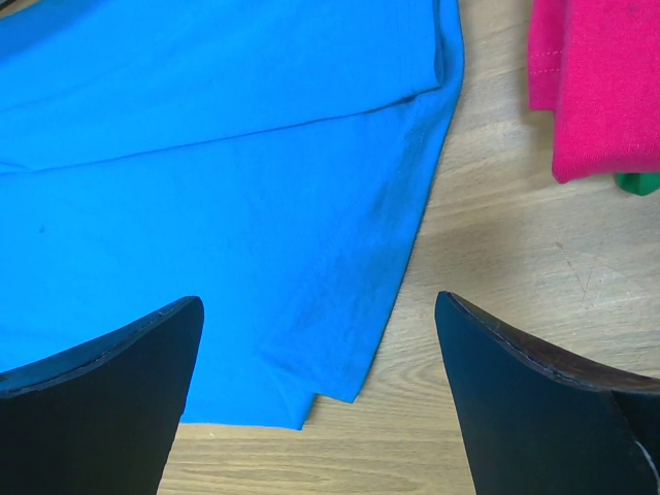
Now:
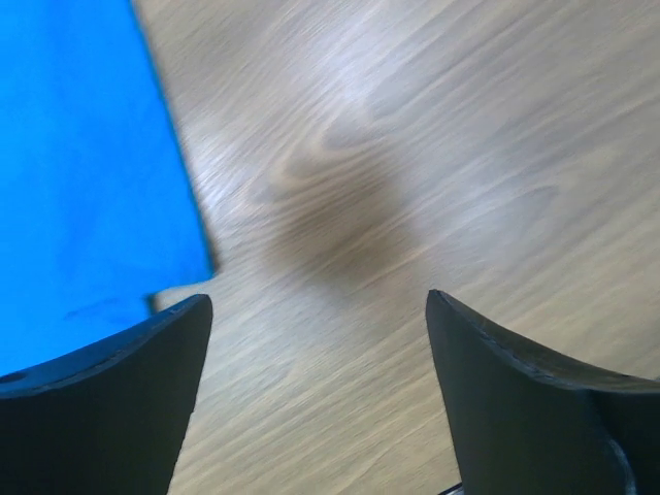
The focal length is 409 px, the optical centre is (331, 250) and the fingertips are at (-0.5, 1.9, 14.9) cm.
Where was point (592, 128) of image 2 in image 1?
out of view
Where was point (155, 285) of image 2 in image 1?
[324, 390]
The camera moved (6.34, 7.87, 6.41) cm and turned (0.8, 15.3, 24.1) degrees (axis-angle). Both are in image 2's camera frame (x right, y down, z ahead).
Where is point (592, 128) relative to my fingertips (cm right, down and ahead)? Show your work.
Match in image 1: out of view, so can't triangulate
Depth by eye ≈ 17.6 cm
Right of the camera ≈ 11.4 cm
Down from the camera ≈ -5.3 cm
Offset = (right, down, depth) − fingertips = (11.4, -5.3, 17.6) − (-0.5, 1.9, 14.9) = (11.9, -7.2, 2.7) cm
Between the fingers? no
